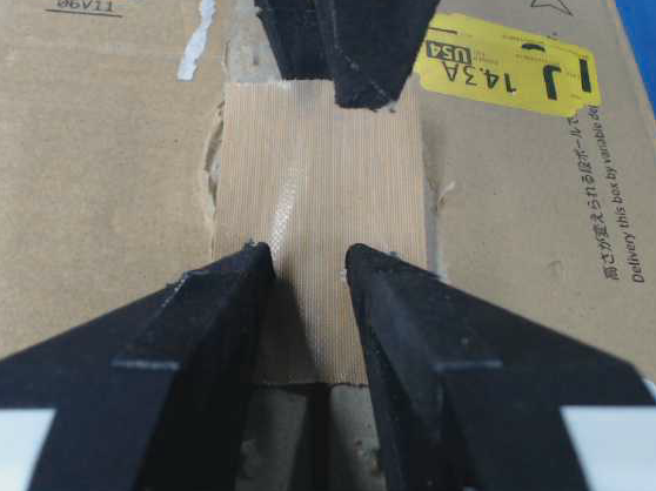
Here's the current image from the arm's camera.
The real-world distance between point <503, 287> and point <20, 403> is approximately 0.124 metres.
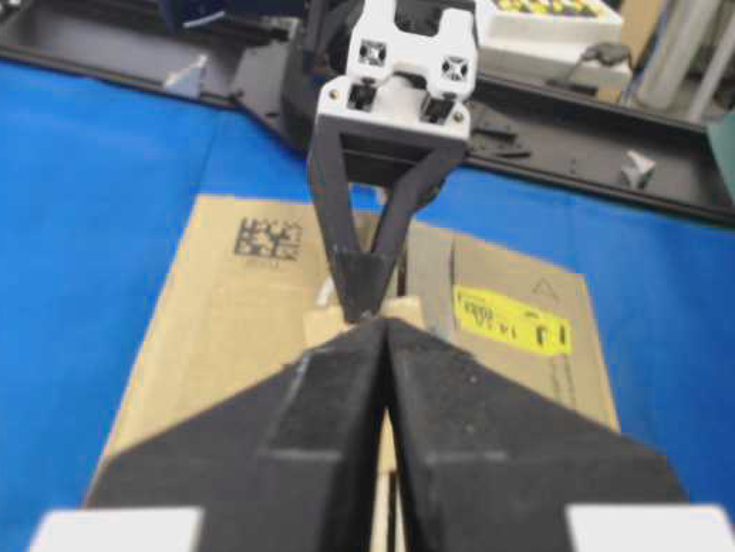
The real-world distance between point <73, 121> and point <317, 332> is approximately 0.392 metres.
